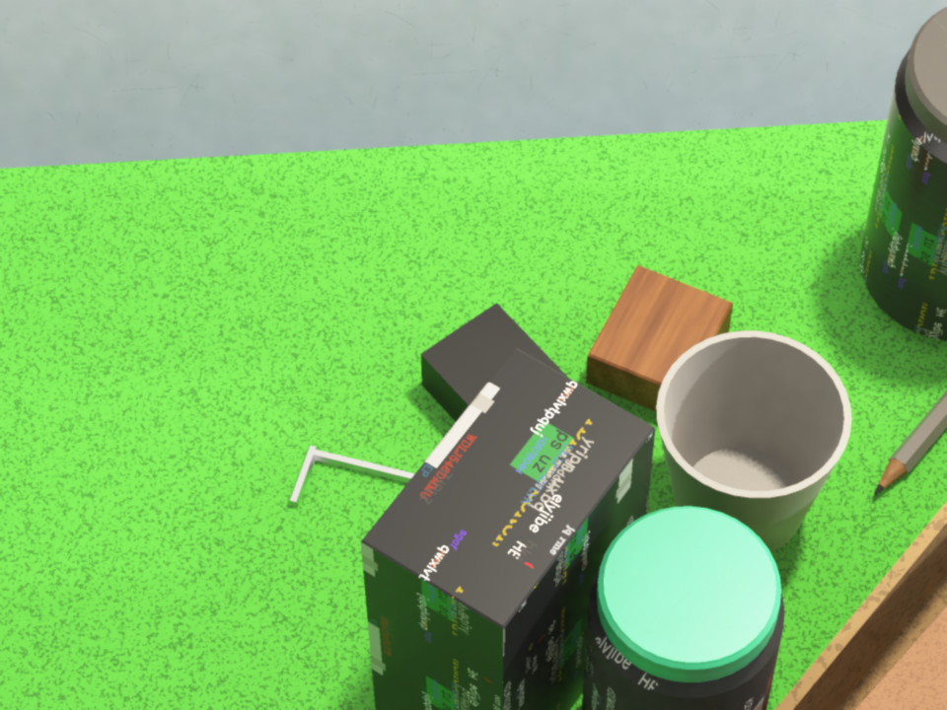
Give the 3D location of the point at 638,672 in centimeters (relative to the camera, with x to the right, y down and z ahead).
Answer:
(6.1, 11.7, 99.9)

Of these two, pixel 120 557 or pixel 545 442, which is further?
pixel 120 557

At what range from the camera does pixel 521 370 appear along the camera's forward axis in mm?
1023

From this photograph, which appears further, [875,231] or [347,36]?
[347,36]

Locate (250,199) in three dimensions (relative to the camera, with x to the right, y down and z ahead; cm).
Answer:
(-10.5, -7.3, 126.3)

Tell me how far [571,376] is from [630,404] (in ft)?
0.10

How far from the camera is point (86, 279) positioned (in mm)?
1240

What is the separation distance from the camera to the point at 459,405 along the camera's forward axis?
118.2 cm

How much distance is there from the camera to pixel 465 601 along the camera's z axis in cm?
97.1

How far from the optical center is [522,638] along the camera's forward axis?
3.265 ft

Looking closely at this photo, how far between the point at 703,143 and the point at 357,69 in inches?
15.54

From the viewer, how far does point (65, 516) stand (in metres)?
1.17

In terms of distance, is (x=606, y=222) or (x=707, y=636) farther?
(x=606, y=222)

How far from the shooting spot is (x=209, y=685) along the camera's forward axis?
3.709 ft

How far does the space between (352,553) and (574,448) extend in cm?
18.9

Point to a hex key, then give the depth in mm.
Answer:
(340,461), 1183 mm

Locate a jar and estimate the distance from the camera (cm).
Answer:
(684, 616), 99.2 cm

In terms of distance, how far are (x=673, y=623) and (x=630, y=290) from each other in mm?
249

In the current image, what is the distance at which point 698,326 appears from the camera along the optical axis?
119.4 centimetres
